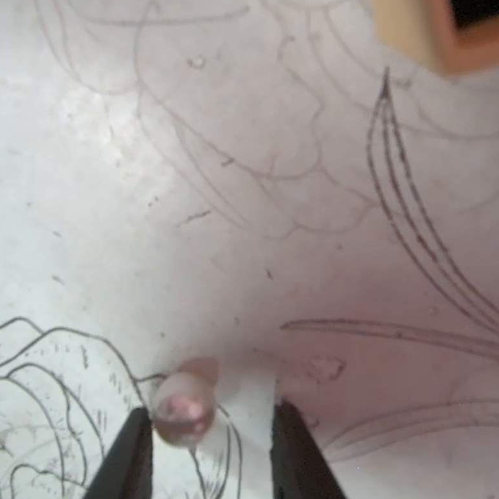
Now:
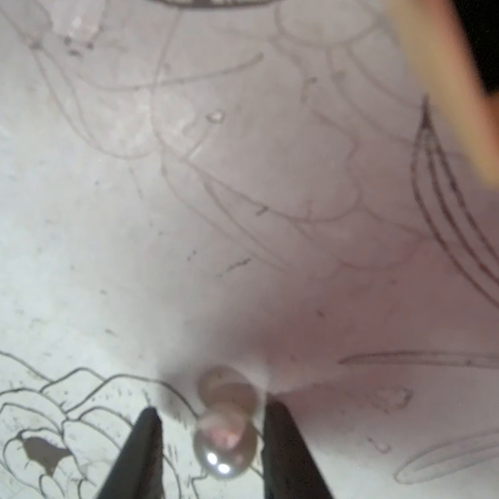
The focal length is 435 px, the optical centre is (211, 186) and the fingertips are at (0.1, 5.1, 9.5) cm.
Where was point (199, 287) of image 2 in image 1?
[155, 237]
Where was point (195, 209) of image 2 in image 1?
[164, 154]
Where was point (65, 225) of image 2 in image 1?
[29, 157]
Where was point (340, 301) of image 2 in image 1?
[289, 263]
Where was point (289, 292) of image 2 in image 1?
[242, 249]
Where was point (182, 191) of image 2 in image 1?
[154, 134]
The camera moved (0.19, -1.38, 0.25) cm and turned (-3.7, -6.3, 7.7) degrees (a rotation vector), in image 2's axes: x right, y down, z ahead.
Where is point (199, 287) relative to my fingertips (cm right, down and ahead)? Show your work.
In image 1: (155, 237)
Lens distortion: small
With the camera's turn undone = (155, 237) rotated by (3.7, 6.3, -7.7) degrees = (209, 212)
Parallax in y = 212 − 287 = -75 px
Pixels from centre = 212 − 186 = 26 px
Depth = (focal length × move down − pixels from centre × move ahead) ÷ parallax = (435 × (-1.38) − 26 × 0.25) ÷ (-75) = (-600.3 − 6.5) ÷ (-75) = -606.8 ÷ (-75) = 8.1 cm
Right of the camera = (x − centre x) × depth ÷ focal length = (199 − 211) × 8.1 ÷ 435 = -0.2 cm
Down from the camera = (y − centre y) × depth ÷ focal length = (287 − 186) × 8.1 ÷ 435 = 1.9 cm
Offset = (right, down, depth) − fingertips = (-0.2, 1.9, 8.1) − (0.1, 5.1, 9.5) = (-0.3, -3.2, -1.4) cm
Between the fingers? no
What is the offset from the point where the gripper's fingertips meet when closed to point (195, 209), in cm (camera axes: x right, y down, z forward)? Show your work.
In image 1: (164, 154)
Lens distortion: small
With the camera's turn undone = (164, 154) rotated by (3.7, 6.3, -7.7) degrees = (206, 129)
Parallax in y = 129 − 209 = -80 px
Pixels from centre = 129 − 186 = -57 px
Depth = (focal length × move down − pixels from centre × move ahead) ÷ parallax = (435 × (-1.38) − (-57) × 0.25) ÷ (-80) = (-600.3 − (-14.25)) ÷ (-80) = -586.05 ÷ (-80) = 7.3 cm
Right of the camera = (x − centre x) × depth ÷ focal length = (195 − 211) × 7.3 ÷ 435 = -0.3 cm
Down from the camera = (y − centre y) × depth ÷ focal length = (209 − 186) × 7.3 ÷ 435 = 0.4 cm
Offset = (right, down, depth) − fingertips = (-0.3, 0.4, 7.3) − (0.1, 5.1, 9.5) = (-0.4, -4.7, -2.2) cm
Between the fingers? no
